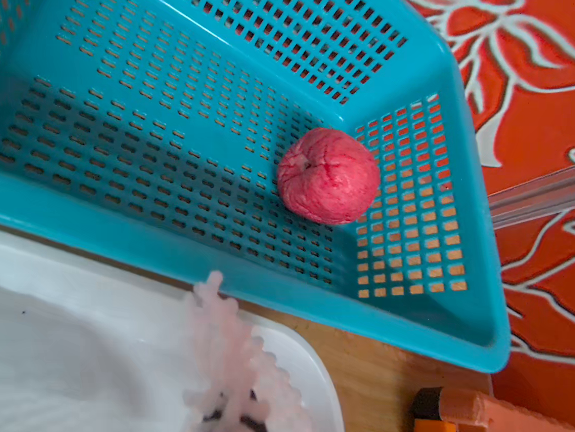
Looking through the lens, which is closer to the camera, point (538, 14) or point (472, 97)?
point (538, 14)

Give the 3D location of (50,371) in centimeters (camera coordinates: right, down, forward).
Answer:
(-12.0, 7.3, 15.8)

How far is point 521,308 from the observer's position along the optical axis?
492 millimetres

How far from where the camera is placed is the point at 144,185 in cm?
22.2

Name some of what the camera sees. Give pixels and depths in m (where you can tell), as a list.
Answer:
- white tray [314,370]: 0.185 m
- white foam net [219,333]

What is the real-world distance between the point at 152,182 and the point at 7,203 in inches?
5.46

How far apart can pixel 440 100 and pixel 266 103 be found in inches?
5.97

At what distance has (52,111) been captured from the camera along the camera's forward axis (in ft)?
0.631

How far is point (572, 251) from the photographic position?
0.473 m

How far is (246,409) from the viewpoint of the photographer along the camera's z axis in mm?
83

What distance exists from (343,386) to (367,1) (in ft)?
0.946

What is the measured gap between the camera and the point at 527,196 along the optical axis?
20.60 inches

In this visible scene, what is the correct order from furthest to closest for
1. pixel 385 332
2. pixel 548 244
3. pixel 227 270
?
pixel 548 244 > pixel 385 332 > pixel 227 270

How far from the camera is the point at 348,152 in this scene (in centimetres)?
25.5

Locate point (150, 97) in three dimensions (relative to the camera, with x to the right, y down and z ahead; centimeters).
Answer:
(-10.3, -8.2, 24.2)

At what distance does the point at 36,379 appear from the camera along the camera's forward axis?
0.153 m

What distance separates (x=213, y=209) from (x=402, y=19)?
221mm

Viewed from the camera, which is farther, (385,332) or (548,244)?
(548,244)
